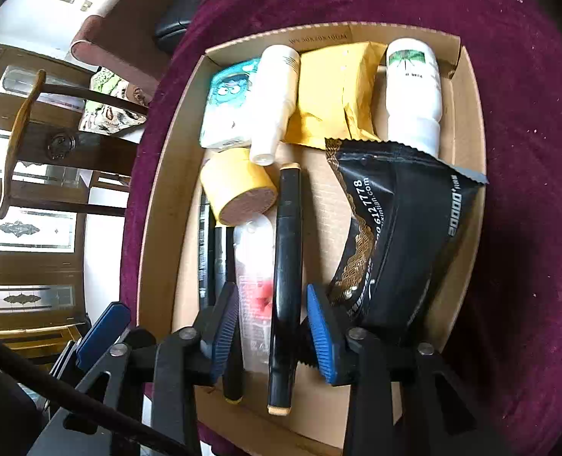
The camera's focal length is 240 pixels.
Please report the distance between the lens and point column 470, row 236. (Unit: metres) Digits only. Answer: 0.079
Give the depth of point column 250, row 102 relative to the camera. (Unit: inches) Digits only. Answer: 5.6
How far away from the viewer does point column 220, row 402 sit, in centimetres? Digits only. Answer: 15.4
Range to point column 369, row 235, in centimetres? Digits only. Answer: 10.4
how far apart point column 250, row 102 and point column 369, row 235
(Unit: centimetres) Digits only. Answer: 11.5
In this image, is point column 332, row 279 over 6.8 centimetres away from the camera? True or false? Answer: True
